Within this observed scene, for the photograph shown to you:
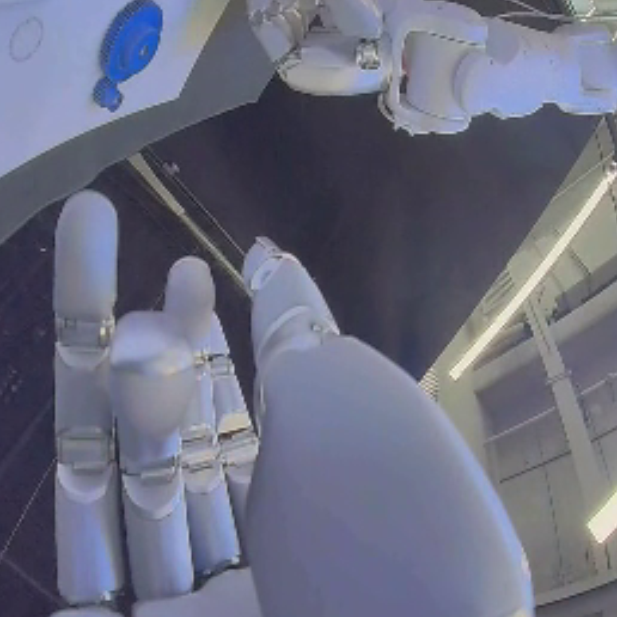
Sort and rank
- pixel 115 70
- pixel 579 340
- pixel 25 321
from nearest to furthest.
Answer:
1. pixel 115 70
2. pixel 25 321
3. pixel 579 340

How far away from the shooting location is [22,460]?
0.481 metres

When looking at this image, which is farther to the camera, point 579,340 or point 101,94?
point 579,340

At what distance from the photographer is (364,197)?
1212 mm

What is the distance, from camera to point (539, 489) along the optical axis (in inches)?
82.28

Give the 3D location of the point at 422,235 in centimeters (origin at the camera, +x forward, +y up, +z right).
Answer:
(128.7, 24.9, 46.6)

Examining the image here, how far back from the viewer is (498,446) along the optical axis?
2.559 metres

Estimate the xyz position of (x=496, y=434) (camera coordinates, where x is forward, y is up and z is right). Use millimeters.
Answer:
(2620, -886, 1771)

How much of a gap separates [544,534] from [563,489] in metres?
0.340

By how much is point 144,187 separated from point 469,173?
1.169m

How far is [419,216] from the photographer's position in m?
1.254

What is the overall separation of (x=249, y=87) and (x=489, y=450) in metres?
3.026

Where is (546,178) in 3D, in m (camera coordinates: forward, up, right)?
(1.212, 0.509, 1.067)

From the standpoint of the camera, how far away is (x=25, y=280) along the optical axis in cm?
57.5

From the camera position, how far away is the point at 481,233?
51.02 inches

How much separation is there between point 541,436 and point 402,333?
6.428ft

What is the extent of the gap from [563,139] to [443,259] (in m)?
0.743

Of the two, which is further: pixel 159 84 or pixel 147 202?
pixel 147 202

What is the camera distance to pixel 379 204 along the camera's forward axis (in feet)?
4.030

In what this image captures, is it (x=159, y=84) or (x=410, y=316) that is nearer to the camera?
(x=159, y=84)

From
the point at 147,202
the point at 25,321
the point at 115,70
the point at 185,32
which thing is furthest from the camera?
the point at 147,202

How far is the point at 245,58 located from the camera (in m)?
0.494

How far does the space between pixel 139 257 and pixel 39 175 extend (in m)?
0.611
